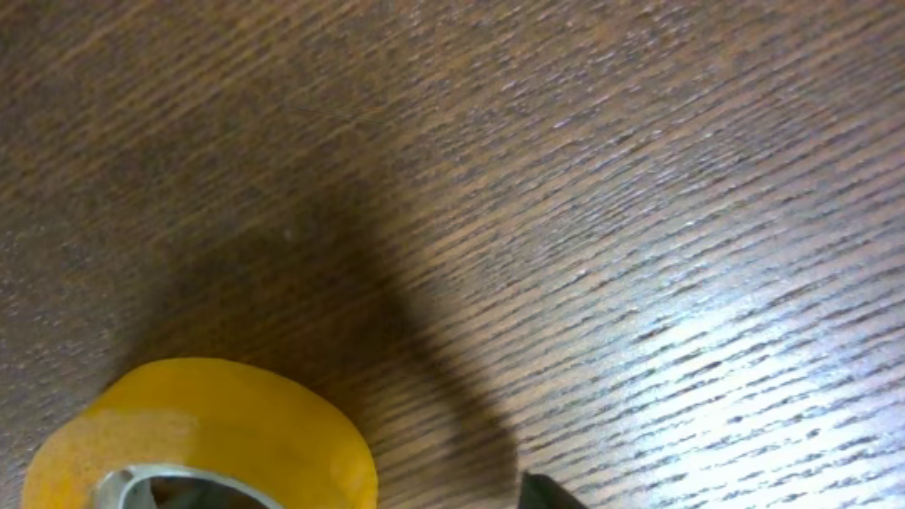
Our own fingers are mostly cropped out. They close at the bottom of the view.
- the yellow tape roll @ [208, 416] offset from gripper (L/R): 25 mm to the left
